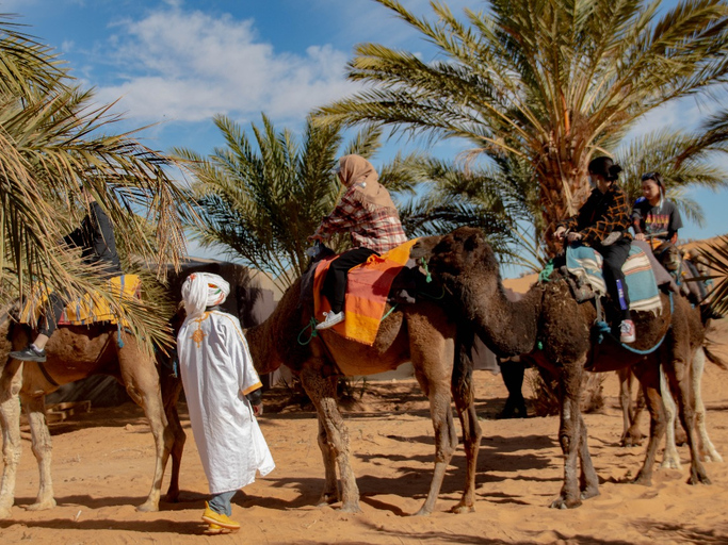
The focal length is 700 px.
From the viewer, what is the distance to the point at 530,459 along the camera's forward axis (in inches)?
313

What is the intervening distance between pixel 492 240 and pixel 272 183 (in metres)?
4.33

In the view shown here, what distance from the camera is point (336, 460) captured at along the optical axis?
19.6ft

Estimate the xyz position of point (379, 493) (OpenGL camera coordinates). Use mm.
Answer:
(151, -2085, -6597)

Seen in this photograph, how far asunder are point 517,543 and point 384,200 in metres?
2.98

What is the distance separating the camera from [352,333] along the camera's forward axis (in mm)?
5664

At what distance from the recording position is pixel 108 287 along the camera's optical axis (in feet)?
18.8

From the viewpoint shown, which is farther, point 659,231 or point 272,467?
point 659,231

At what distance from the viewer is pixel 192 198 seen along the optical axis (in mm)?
5005

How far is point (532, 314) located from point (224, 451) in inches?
105

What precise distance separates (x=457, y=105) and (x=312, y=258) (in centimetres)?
615

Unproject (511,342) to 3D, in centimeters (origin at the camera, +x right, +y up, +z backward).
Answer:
(115, -55, -549)

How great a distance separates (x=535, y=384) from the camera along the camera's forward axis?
12.1 metres

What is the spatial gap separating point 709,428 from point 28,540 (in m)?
7.96

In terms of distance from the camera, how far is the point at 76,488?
729cm

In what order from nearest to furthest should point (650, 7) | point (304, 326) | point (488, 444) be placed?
point (304, 326)
point (488, 444)
point (650, 7)

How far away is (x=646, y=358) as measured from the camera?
6958 mm

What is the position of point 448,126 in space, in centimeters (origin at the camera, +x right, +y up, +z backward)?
(142, 247, -1182)

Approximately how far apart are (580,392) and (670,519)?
1156 millimetres

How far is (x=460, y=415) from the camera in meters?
5.98

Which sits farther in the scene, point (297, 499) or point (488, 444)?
point (488, 444)

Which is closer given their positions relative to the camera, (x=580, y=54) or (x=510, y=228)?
(x=580, y=54)

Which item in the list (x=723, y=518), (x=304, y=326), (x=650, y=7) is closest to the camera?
(x=723, y=518)
